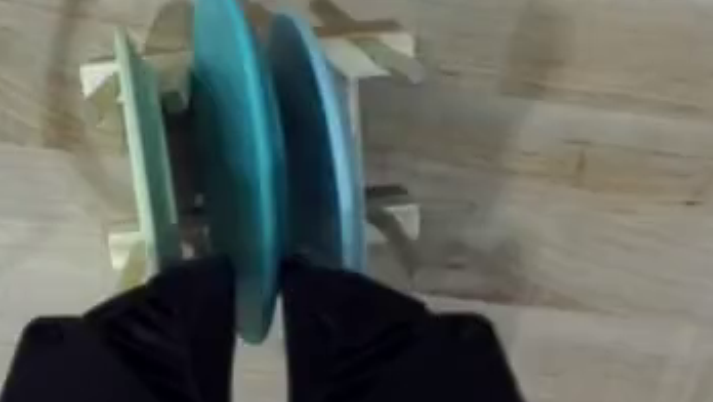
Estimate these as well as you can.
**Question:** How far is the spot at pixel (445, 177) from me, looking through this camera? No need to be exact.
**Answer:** 32 cm

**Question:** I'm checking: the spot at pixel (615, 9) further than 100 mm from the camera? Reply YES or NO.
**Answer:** YES

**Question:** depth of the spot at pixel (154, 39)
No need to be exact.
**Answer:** 28 cm

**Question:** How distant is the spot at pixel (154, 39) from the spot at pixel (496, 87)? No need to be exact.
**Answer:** 14 cm

